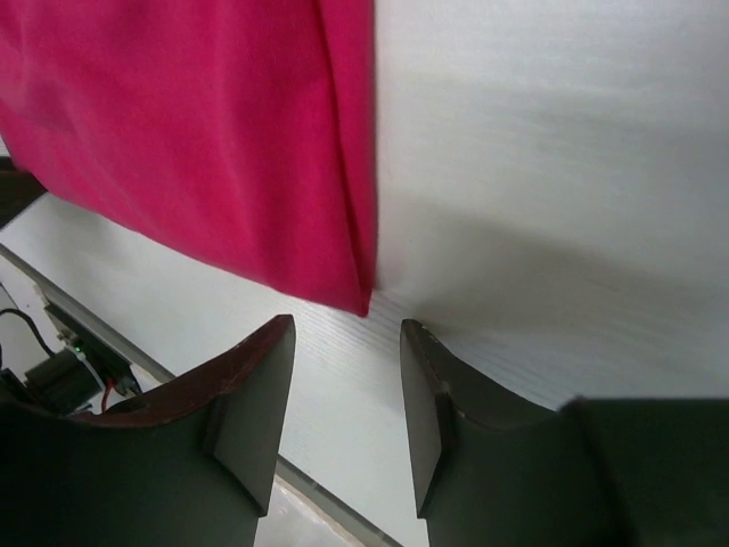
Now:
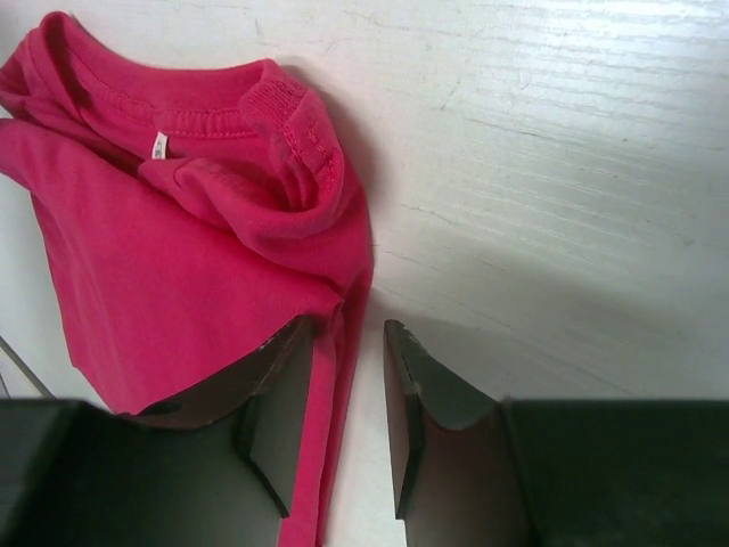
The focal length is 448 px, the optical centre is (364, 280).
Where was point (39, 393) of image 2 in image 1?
[33, 283]
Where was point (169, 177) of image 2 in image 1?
out of view
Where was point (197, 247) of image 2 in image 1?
out of view
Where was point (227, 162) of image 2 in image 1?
out of view
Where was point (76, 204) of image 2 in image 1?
out of view
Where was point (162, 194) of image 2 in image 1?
out of view
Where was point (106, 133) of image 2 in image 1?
out of view
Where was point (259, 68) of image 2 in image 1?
out of view
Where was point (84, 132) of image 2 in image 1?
out of view
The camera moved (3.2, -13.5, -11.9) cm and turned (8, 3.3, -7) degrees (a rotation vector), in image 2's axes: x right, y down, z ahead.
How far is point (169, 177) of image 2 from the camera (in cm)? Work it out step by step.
Match in image 1: out of view, so can't triangulate
Depth by eye ≈ 17.3 cm
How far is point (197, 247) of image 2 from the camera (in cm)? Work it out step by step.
Match in image 1: out of view, so can't triangulate
Depth by eye ≈ 17.1 cm
